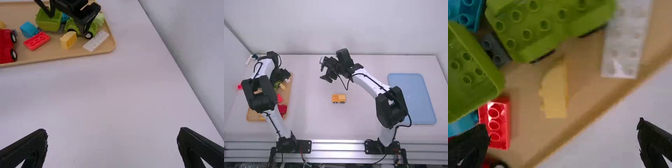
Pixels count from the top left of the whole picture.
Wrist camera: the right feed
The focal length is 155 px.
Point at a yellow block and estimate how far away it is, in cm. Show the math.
Position in the image: (555, 90)
Edges: (539, 90), (567, 89)
Span in pixels = √((567 - 539)² + (90 - 89)²) = 28 px
True span ≈ 2.6 cm
Distance from the camera = focal length × true span / span in pixels = 155 × 2.6 / 28 = 14.4 cm
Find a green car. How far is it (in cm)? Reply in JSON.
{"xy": [547, 14], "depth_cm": 12.2}
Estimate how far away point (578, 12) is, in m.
0.119
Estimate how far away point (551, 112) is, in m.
0.143
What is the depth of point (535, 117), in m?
0.182
